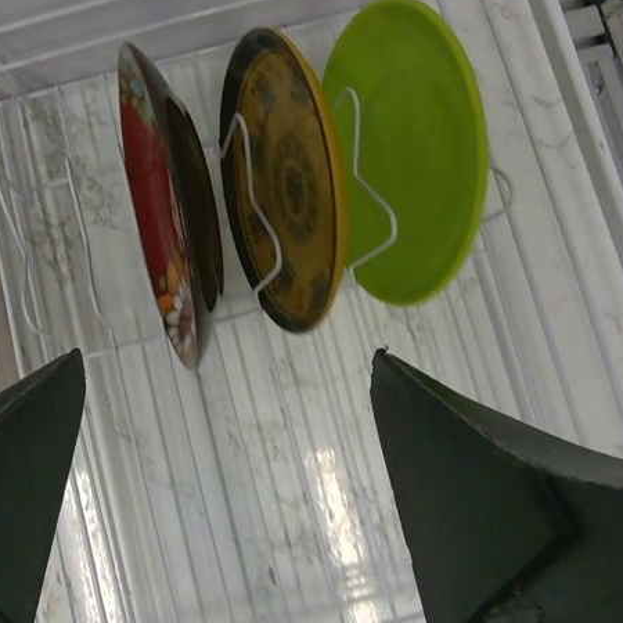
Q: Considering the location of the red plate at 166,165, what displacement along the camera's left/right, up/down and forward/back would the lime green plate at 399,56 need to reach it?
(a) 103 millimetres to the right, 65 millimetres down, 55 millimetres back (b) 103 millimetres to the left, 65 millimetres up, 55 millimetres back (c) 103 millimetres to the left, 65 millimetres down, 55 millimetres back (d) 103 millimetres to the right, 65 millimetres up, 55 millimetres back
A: c
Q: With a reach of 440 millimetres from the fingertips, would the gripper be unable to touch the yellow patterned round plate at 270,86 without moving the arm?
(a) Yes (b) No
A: b
